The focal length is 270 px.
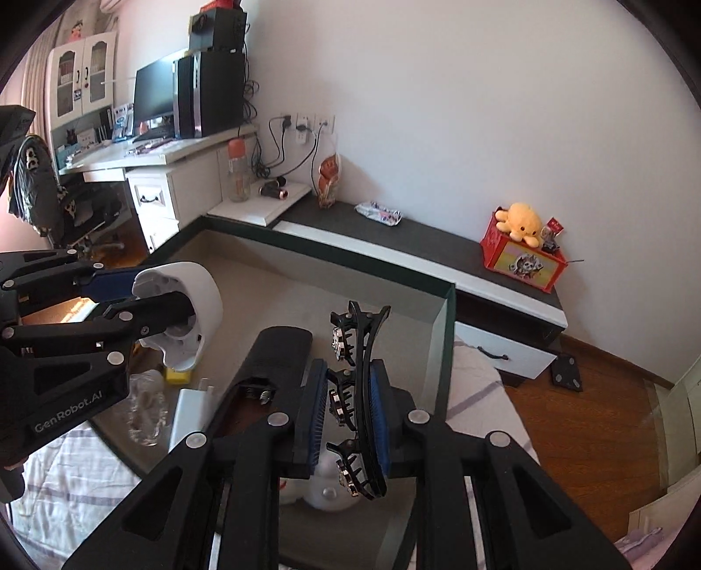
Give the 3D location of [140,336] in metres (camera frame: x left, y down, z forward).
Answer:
(0.091, 0.016, 0.094)

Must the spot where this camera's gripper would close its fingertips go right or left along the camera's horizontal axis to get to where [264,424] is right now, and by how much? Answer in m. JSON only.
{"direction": "left", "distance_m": 0.025}

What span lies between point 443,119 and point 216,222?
95.5cm

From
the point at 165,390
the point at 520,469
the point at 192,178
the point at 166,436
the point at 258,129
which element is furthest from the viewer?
the point at 258,129

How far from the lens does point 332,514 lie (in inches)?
5.20

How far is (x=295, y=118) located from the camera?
3.167ft

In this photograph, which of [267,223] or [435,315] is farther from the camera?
[267,223]

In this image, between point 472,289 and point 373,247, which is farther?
point 373,247

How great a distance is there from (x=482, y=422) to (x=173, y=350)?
231mm

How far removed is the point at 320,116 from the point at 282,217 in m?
0.469

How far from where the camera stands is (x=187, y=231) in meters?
0.252

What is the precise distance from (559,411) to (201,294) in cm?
146.7

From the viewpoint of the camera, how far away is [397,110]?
0.837 metres

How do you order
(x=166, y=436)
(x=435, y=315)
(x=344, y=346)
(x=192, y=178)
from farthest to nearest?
(x=192, y=178), (x=435, y=315), (x=166, y=436), (x=344, y=346)

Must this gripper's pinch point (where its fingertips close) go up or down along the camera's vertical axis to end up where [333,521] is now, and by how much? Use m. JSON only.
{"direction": "down", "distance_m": 0.103}

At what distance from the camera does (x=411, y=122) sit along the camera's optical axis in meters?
0.854

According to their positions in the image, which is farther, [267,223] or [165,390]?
[267,223]

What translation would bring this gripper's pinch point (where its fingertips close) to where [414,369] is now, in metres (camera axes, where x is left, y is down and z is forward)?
(-0.059, 0.023, 0.095)

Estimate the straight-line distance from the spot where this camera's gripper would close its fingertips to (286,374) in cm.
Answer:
5.8

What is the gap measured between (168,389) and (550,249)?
1.202 metres

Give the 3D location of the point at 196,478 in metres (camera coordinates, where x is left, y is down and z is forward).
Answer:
(0.036, 0.043, 0.048)

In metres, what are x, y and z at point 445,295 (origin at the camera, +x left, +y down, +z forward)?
(-0.091, -0.005, 0.236)

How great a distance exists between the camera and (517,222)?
791mm

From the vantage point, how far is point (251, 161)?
110.4cm

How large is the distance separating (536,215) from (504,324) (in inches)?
16.68

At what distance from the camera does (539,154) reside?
28.97 inches

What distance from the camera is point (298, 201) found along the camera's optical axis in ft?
3.684
